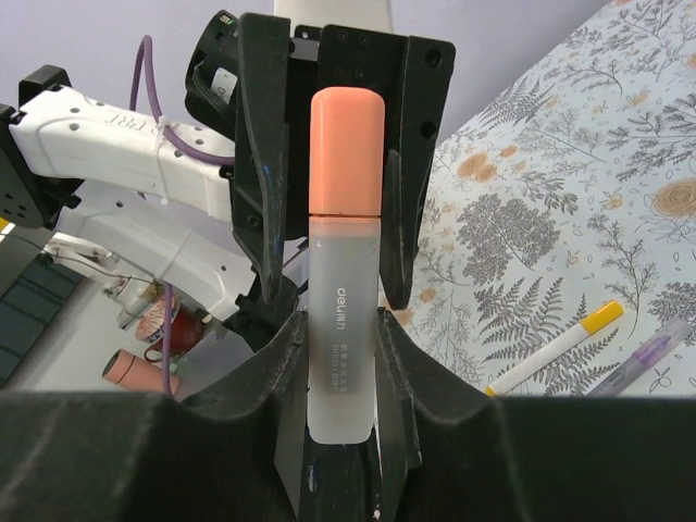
Prompt: Depth reading at pixel (357, 495)?
[A] 21.4 cm [B] 39.3 cm
Response: B

Prompt: What is the true 3D distance from pixel (177, 384) to pixel (107, 331)?
[A] 177.9 cm [B] 253.4 cm
Response: A

Prompt: I want to know how far pixel (487, 385) is from the camera.
[A] 61.8 cm [B] 36.1 cm
Response: B

